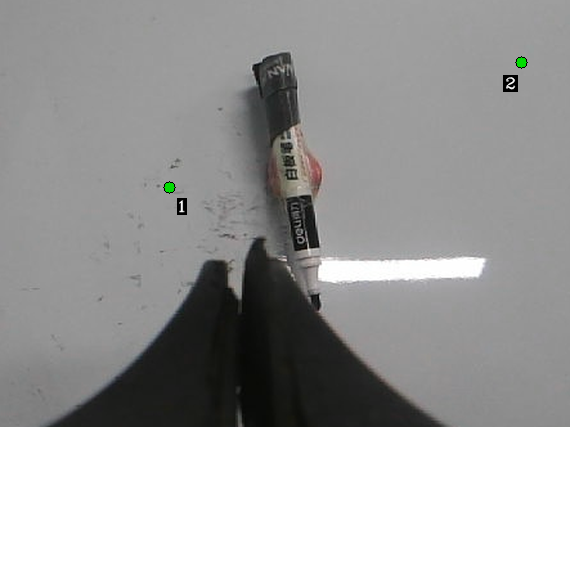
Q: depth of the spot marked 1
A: around 13.8 inches
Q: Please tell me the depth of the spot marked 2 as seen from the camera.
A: around 14.8 inches
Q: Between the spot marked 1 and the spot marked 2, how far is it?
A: around 8.6 inches
